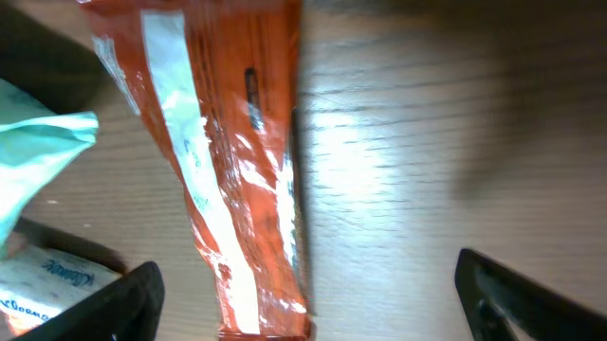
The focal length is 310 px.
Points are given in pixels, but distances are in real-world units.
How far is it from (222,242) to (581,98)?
0.394ft

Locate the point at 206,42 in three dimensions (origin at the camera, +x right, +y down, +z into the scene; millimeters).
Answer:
(-23, -30, 73)

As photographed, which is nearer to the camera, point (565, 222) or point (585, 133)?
point (585, 133)

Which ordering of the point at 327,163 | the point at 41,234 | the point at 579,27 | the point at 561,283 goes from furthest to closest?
the point at 41,234 → the point at 561,283 → the point at 327,163 → the point at 579,27

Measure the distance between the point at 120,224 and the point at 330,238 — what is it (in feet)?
0.327

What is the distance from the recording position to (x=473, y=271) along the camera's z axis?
0.285 feet

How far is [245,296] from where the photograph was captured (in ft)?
0.444

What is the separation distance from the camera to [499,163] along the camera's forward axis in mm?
99

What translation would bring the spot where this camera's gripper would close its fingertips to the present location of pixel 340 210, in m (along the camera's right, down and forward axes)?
(0.016, -0.019, 0.026)

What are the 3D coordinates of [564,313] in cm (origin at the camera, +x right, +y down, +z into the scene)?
(5.3, 2.9, 6.1)

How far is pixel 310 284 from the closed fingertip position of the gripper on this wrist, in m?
0.064

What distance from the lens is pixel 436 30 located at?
0.078m

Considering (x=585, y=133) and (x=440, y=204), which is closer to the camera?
(x=585, y=133)

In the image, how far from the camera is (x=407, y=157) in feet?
0.336

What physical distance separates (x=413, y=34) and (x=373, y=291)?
11.9 cm

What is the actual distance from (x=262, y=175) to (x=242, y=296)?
7.0 cm

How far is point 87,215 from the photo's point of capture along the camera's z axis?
145 mm

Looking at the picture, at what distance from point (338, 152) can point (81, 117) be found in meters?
0.080

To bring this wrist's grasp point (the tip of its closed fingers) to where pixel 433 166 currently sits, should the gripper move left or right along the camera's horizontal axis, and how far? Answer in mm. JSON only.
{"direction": "right", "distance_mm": 45}

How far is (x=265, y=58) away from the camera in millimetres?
75

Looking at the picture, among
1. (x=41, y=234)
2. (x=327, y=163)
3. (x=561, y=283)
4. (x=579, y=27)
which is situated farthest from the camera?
(x=41, y=234)

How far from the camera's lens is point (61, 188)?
13.6cm

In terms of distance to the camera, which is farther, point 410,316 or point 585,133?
point 410,316

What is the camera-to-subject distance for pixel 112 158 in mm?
121

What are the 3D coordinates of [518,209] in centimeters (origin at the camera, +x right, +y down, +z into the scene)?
(7.8, 1.5, 10.9)

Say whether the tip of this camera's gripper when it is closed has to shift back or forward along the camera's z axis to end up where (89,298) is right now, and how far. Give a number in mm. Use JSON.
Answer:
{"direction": "back", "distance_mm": 25}

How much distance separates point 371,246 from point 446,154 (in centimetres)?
5.2
